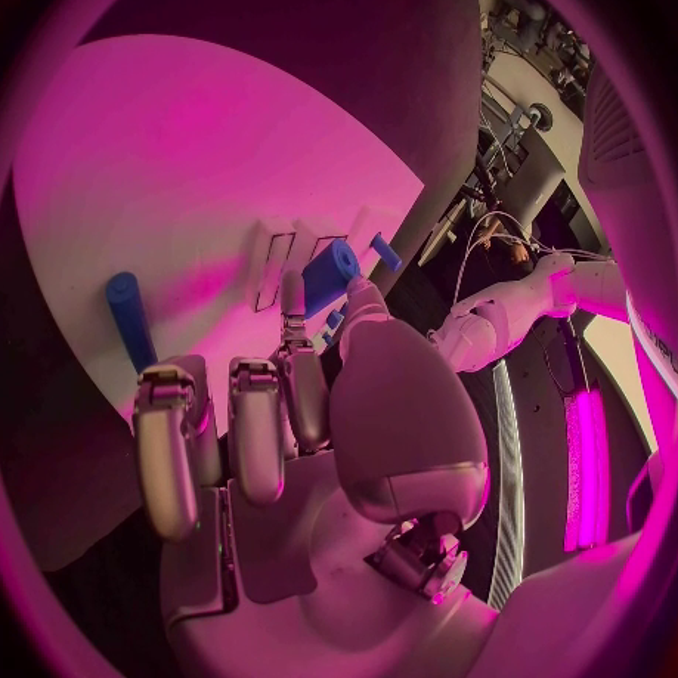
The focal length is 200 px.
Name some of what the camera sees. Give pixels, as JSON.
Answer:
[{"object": "blue cylinder", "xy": [126, 316]}]

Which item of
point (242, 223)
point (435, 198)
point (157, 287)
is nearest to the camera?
point (157, 287)

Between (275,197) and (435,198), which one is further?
(435,198)

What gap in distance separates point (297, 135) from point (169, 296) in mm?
94

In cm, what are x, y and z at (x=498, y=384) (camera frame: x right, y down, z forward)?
(245.1, 55.9, 246.3)

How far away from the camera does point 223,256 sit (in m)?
0.10

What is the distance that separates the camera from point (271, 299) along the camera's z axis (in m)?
0.14

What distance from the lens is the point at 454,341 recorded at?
310 mm

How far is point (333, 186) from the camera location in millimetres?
126

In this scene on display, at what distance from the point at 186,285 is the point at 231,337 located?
0.07 metres

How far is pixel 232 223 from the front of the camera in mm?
87

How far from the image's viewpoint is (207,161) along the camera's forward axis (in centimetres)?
5.7

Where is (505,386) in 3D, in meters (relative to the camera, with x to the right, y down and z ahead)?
(2.475, 0.557, 2.321)

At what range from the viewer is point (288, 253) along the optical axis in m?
0.12

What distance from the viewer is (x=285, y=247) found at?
114 mm

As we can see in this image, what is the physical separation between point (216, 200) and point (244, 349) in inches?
5.03

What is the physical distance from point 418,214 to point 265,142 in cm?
37.2

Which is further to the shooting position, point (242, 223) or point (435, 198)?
point (435, 198)
